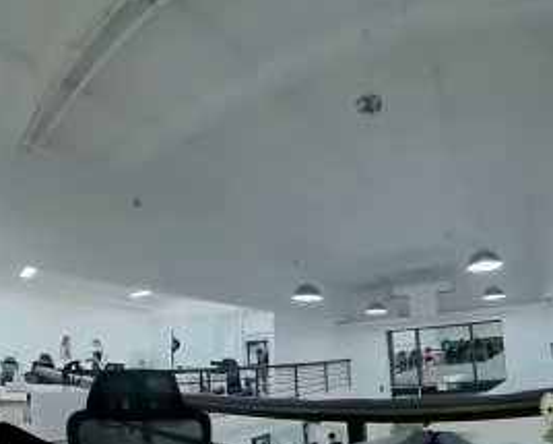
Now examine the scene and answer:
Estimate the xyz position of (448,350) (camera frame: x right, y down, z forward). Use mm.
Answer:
(3998, 3111, 6291)

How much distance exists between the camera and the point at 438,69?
8.056 feet

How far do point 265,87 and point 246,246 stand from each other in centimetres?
328.6

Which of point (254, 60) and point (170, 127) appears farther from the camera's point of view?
point (170, 127)

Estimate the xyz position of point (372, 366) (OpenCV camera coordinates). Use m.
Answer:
(2.253, 3.724, 7.241)

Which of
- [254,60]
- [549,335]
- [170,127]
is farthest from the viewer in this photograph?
[549,335]

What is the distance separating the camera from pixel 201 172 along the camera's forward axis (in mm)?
4420

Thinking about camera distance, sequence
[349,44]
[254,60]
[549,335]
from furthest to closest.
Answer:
[549,335], [254,60], [349,44]

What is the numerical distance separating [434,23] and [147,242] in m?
4.42

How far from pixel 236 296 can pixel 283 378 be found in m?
2.25

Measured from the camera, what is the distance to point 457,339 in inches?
245.44

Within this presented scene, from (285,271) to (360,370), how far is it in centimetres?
337.3

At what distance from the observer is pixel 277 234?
5861mm

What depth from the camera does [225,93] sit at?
10.466ft

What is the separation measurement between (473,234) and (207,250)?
4.56 metres

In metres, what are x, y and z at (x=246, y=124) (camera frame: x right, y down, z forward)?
(-0.345, -1.025, 3.550)

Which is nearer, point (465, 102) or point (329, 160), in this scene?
point (465, 102)

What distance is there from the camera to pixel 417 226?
489.4cm

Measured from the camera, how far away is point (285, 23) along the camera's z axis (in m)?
2.44

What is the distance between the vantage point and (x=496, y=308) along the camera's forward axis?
18.787ft

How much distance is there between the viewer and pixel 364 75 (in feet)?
8.95

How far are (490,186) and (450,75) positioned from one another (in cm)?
201.5

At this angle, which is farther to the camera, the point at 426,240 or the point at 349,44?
the point at 426,240
